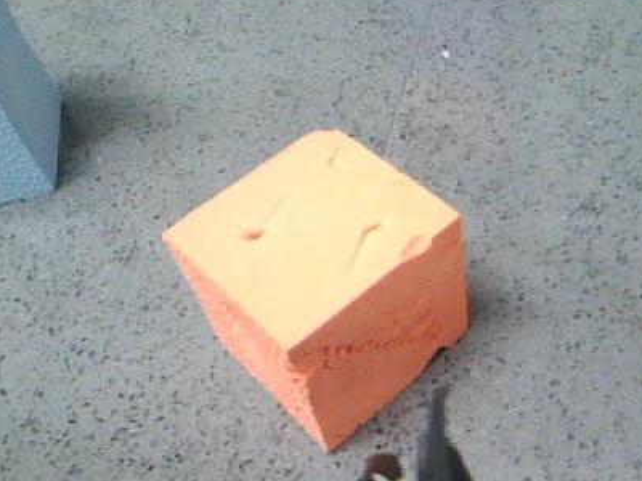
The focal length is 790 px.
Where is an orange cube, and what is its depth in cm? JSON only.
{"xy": [321, 265], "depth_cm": 21.2}
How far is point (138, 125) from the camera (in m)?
0.348
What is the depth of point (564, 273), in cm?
27.6
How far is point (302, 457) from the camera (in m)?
0.244
